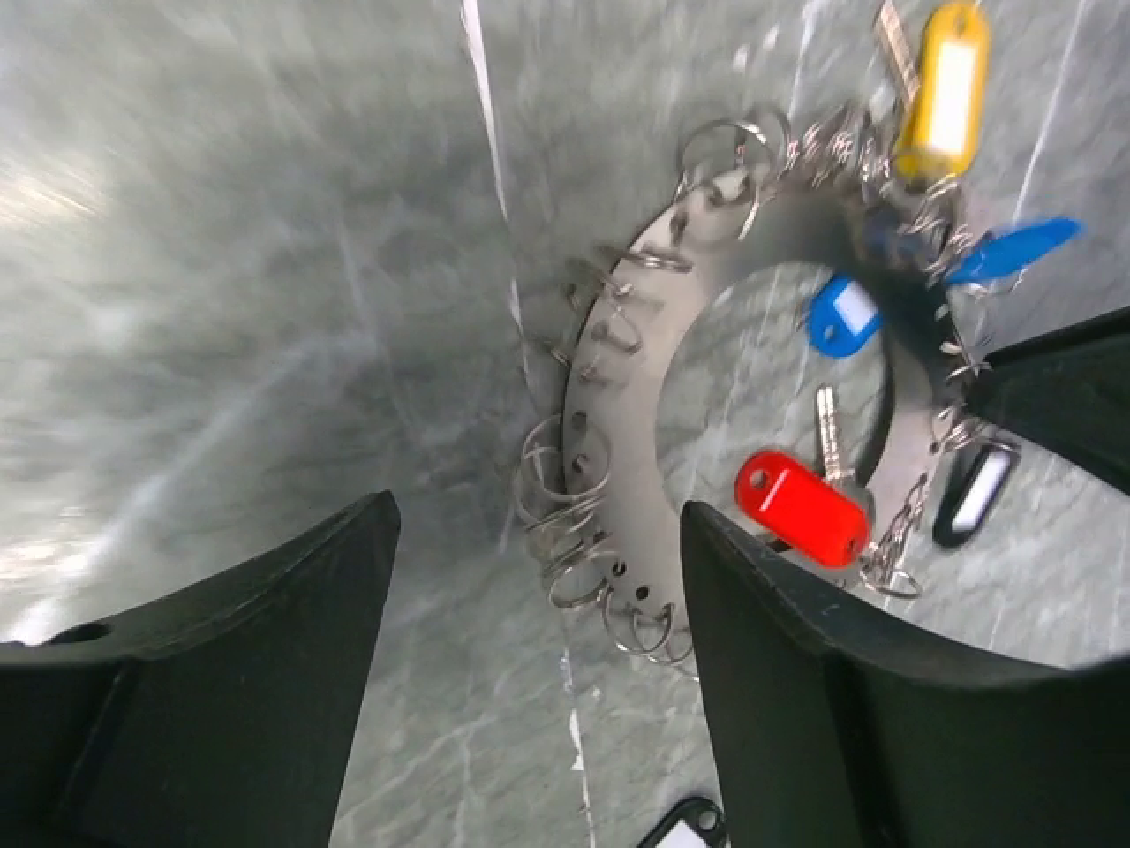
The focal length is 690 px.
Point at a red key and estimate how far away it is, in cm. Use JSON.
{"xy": [779, 493], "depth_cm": 20.7}
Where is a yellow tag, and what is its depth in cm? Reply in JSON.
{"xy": [940, 136], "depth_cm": 19.9}
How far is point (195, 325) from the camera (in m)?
0.14
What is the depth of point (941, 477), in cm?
24.9
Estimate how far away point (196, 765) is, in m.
0.07
